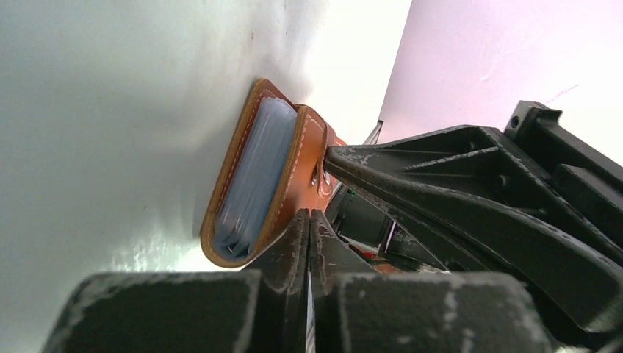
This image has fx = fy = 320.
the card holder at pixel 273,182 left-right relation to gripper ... Left.
